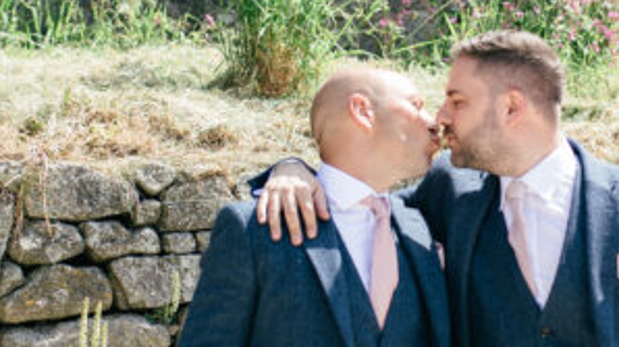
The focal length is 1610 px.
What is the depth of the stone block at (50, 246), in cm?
442.6
